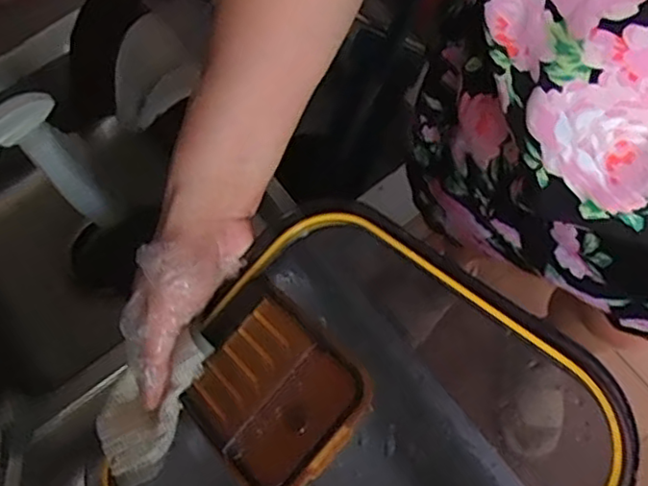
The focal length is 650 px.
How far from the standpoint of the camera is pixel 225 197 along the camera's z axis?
1.280 feet

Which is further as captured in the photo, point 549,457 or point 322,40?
point 549,457

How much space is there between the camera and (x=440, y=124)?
25.91 inches

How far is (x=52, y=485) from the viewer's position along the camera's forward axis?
62.6 cm

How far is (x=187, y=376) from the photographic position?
14.89 inches

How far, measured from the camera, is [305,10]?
0.376 meters

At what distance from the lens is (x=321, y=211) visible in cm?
41.3

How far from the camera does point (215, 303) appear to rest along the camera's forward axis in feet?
1.335

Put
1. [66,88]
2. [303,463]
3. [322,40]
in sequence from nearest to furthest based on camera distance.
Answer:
[303,463] → [322,40] → [66,88]

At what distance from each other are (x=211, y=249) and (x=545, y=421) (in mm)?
1070

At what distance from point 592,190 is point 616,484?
12.8 centimetres

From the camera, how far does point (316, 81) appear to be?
0.414 meters

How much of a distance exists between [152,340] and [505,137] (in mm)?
250

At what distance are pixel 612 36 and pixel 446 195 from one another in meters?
0.465

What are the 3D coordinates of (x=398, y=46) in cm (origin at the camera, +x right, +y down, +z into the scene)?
(12.6, -33.8, 110.2)

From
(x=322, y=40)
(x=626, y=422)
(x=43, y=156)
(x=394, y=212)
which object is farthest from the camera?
(x=394, y=212)

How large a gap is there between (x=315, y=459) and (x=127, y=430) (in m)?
0.115

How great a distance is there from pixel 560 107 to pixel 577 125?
10 mm

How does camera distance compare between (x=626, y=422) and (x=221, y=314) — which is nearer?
(x=626, y=422)

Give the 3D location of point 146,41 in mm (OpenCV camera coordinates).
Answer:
(-176, -200, 622)

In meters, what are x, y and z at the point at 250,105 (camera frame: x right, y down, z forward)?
(-0.044, -0.082, 0.379)

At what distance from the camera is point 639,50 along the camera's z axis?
239 millimetres
